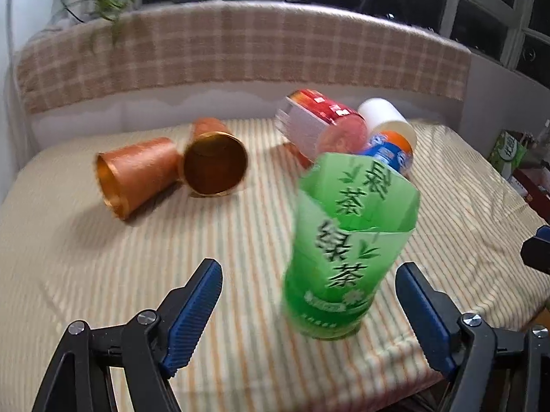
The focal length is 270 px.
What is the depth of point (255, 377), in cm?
14.7
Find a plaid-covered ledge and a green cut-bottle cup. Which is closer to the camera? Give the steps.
Plaid-covered ledge: at (240, 46), depth: about 36.1 cm
Green cut-bottle cup: at (340, 250), depth: about 11.4 cm
Comparison: 11.4 < 36.1
Closer to the camera: green cut-bottle cup
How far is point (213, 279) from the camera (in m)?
0.10
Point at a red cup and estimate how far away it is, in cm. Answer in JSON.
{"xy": [323, 124], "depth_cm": 28.4}
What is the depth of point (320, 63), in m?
0.42
